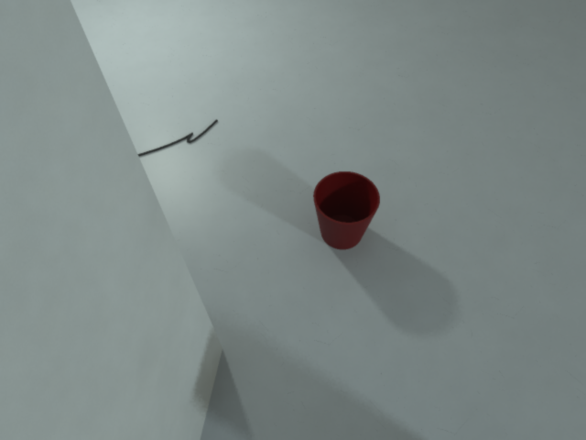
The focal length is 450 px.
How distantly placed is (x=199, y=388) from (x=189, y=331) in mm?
101

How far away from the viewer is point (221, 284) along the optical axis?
64.1 centimetres

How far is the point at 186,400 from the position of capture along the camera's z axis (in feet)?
1.48

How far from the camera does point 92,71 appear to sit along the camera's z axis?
221mm

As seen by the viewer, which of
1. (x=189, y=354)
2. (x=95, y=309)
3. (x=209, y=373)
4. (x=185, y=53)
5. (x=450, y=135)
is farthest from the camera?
(x=185, y=53)

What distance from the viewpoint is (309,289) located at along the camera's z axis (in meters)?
0.64

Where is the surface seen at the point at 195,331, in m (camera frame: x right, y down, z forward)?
(-0.099, 0.113, 0.455)

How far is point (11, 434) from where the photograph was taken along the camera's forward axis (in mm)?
194

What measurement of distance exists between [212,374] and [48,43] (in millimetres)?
451

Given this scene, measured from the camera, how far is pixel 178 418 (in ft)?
1.42

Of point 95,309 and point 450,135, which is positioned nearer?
point 95,309

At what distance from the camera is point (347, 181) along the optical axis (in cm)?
65.0

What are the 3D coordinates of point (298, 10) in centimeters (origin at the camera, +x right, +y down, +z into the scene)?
(1.2, -47.8, 102.5)

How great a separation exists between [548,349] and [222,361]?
1.394 ft

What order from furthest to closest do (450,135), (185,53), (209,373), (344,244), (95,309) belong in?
(185,53), (450,135), (344,244), (209,373), (95,309)

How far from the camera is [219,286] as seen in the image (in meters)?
0.64

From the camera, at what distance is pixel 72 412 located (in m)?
0.24

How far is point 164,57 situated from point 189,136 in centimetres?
24.6

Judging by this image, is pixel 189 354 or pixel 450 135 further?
pixel 450 135

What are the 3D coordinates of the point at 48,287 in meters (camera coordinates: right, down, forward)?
(-0.113, 0.031, 0.207)

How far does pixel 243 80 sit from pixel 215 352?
1.821 feet

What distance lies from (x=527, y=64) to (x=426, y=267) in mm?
539
